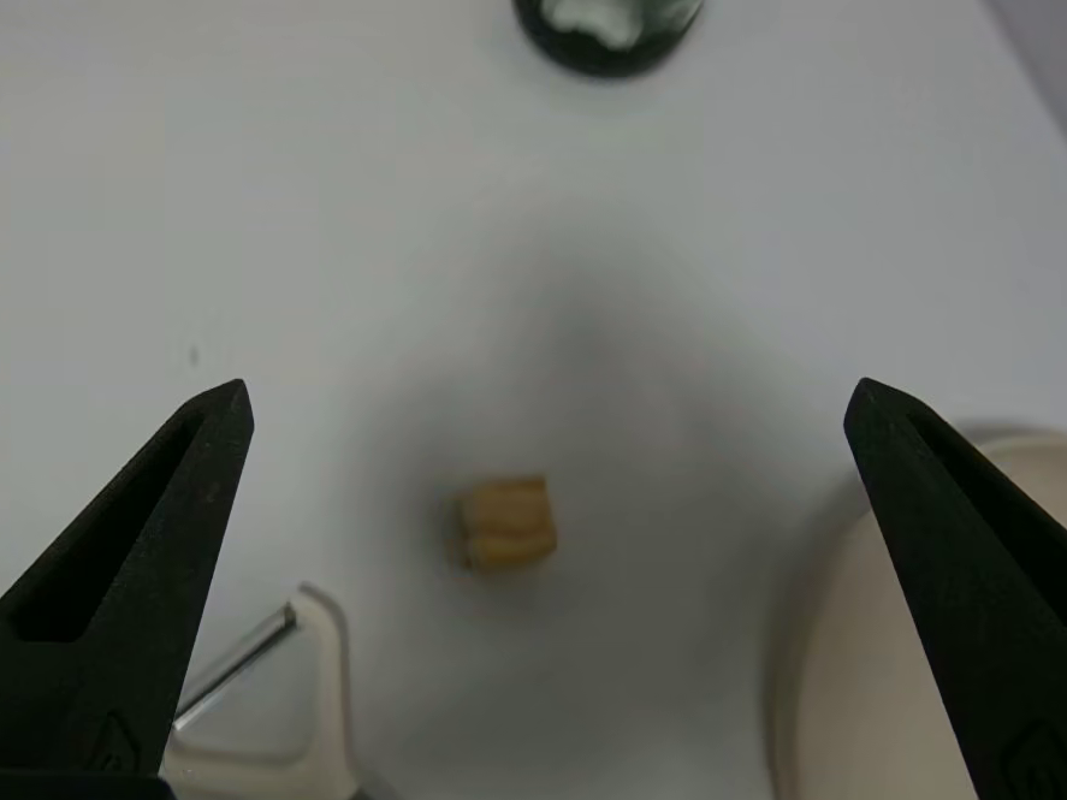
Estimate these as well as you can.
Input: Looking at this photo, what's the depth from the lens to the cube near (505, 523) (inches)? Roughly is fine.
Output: 10 inches
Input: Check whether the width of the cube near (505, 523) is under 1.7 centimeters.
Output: no
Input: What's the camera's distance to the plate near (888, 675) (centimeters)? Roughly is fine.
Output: 28 centimeters
